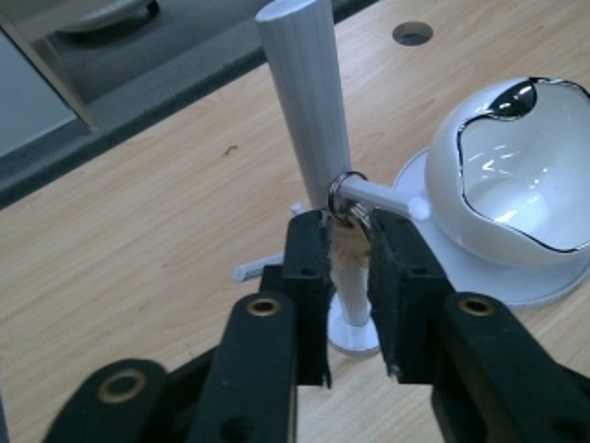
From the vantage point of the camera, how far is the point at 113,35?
1.683m

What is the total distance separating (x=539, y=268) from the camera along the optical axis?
298 mm

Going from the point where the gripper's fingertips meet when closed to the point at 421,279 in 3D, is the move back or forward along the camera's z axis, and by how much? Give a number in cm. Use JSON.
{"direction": "back", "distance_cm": 3.8}

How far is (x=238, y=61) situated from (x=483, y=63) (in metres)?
1.165

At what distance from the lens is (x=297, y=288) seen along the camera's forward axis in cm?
7.6

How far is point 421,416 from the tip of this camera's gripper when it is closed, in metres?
0.218

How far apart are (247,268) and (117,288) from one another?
0.817ft

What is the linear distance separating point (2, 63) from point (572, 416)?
146.2 cm

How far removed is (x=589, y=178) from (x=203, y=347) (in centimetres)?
32.4

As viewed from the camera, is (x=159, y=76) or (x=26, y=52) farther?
(x=159, y=76)

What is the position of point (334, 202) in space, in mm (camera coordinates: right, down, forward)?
(15, -7, 152)

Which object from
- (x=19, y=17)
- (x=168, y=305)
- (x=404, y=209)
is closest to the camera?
(x=404, y=209)

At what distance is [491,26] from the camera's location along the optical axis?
470 mm

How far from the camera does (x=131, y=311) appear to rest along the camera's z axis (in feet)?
1.164

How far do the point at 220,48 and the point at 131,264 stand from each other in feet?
4.365

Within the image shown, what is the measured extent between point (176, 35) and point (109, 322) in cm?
153.6

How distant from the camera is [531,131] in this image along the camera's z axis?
304 mm

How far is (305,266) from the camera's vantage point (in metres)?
0.080

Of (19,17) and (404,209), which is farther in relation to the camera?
(19,17)

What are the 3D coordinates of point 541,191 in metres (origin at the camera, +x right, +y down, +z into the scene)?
(0.203, -0.025, 0.323)

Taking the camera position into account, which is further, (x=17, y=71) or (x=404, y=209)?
(x=17, y=71)

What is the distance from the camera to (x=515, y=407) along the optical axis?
0.049 metres

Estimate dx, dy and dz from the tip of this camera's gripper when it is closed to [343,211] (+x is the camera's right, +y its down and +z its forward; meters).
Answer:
(0.006, -0.011, 0.038)

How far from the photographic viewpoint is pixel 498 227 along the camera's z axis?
0.242 m

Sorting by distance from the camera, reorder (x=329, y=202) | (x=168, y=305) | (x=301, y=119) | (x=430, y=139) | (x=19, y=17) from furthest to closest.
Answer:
(x=19, y=17) → (x=430, y=139) → (x=168, y=305) → (x=329, y=202) → (x=301, y=119)

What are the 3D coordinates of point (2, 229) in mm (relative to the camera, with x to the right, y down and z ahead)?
(-310, 9, 431)

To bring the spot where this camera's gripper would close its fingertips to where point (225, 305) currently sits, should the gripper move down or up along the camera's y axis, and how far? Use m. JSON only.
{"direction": "down", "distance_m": 0.064}
